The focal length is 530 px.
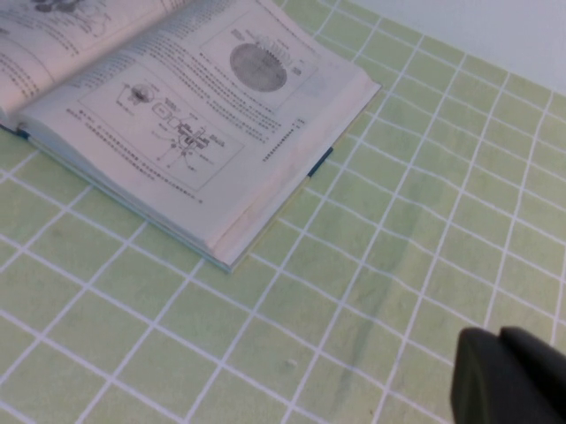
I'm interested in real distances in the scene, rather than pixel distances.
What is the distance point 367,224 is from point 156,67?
0.211 meters

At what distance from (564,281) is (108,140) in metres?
0.369

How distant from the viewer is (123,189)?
372mm

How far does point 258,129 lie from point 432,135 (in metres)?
0.174

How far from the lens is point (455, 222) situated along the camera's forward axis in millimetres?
445

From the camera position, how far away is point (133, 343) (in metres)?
0.323

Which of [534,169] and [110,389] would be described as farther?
[534,169]

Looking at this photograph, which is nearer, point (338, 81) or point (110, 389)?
point (110, 389)

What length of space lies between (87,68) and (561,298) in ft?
1.346

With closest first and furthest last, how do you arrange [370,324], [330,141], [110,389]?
[110,389] → [370,324] → [330,141]

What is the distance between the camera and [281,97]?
0.473m

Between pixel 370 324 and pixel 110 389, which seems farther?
pixel 370 324

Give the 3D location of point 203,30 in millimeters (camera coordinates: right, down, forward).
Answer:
(-69, -172, 480)

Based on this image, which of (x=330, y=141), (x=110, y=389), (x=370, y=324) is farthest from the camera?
(x=330, y=141)

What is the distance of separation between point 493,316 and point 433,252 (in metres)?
0.063

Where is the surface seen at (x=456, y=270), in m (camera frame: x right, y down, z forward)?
(0.135, 0.036, 0.414)

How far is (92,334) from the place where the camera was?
0.321 meters

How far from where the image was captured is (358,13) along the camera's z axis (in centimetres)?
60.0

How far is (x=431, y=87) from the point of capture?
21.69 inches

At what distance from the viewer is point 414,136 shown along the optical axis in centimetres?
50.0

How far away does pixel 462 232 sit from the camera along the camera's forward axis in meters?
0.440

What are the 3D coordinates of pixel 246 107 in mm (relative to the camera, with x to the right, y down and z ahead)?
(-29, -99, 453)

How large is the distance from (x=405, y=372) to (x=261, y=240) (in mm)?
133
